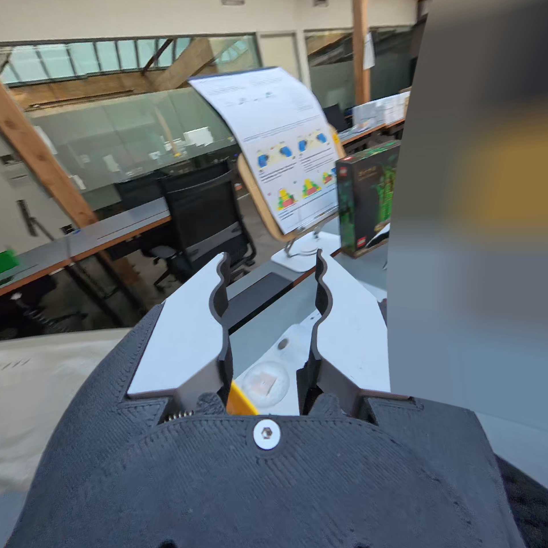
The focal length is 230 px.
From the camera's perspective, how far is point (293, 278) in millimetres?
659

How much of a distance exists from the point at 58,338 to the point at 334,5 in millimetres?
7113

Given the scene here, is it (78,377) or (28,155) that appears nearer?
(78,377)

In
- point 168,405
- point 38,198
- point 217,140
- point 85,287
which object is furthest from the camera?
point 217,140

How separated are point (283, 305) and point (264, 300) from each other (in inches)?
2.30

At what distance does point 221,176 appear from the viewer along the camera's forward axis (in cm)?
124.3

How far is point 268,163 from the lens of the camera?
0.551 meters

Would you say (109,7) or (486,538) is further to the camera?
(109,7)

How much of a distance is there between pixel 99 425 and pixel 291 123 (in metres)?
0.680

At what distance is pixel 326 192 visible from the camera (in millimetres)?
640

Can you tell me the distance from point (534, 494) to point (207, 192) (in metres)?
1.366

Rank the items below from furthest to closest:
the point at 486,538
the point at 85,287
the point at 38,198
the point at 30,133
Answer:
1. the point at 38,198
2. the point at 30,133
3. the point at 85,287
4. the point at 486,538

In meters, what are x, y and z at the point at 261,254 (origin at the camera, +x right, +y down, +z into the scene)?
(-0.125, -0.199, 2.383)

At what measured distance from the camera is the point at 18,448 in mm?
233

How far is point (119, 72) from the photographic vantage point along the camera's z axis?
3313 mm

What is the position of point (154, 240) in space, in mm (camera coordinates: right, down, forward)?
(-816, -231, 1577)

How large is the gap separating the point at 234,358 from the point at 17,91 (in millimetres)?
4528

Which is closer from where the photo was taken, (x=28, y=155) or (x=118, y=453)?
(x=118, y=453)

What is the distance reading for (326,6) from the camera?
14.773ft

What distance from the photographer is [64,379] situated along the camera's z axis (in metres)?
0.240

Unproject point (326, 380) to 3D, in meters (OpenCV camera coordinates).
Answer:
(0.016, 0.032, 0.070)

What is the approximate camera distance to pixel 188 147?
3.926 metres

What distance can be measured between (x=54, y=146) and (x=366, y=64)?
191.09 inches
